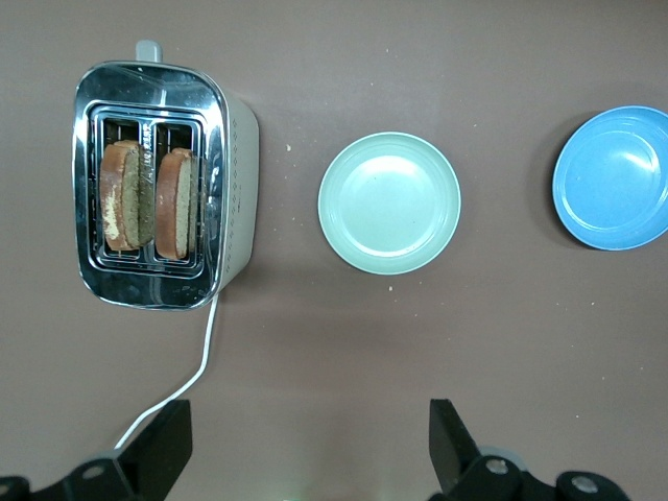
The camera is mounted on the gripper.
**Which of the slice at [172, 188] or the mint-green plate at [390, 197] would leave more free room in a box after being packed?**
The slice.

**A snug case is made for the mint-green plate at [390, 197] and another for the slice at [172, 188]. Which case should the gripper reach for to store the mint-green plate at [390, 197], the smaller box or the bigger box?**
The bigger box.

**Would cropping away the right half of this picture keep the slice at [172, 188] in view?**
Yes.

